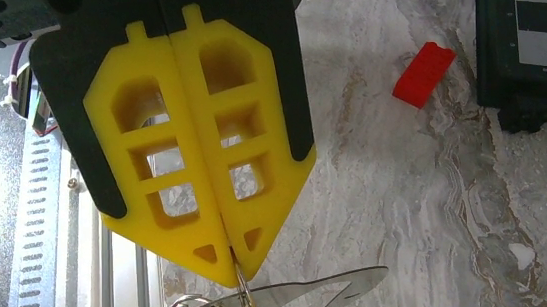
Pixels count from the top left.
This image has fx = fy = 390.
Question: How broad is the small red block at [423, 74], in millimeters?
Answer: approx. 33 mm

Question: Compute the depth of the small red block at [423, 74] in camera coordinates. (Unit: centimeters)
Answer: approx. 36.9 cm

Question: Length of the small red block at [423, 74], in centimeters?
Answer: approx. 6.5 cm

